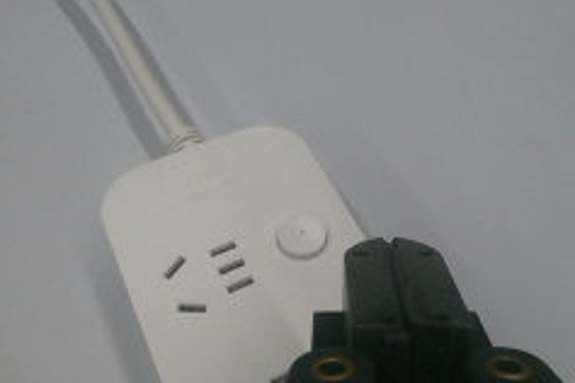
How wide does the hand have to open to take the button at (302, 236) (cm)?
1.4 centimetres wide.
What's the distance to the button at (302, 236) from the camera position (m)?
The depth is 0.154 metres.
